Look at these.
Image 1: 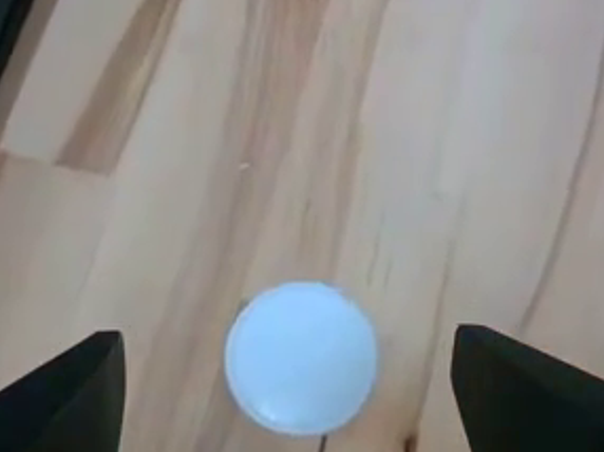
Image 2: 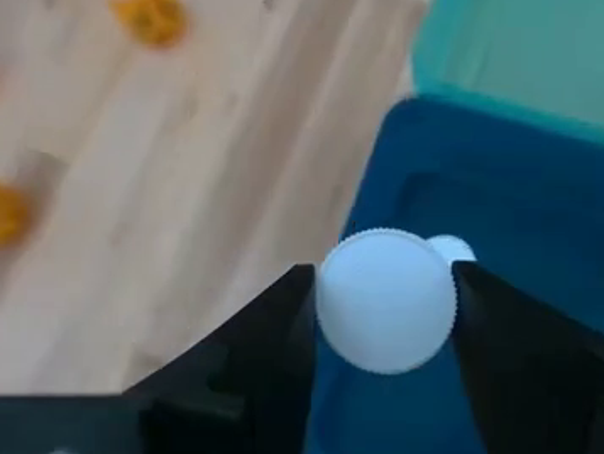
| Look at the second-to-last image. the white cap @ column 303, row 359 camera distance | 11 cm |
